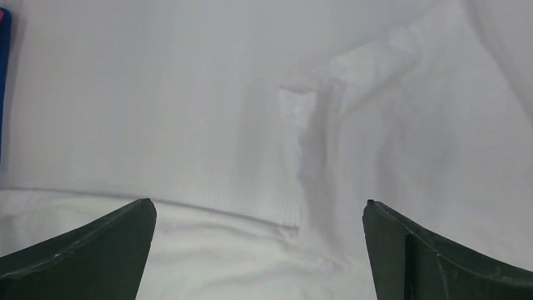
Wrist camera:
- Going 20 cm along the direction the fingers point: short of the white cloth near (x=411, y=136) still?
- No.
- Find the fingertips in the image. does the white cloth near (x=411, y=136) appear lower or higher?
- Higher.
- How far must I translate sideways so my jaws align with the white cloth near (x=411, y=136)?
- 10.4 cm to the right.
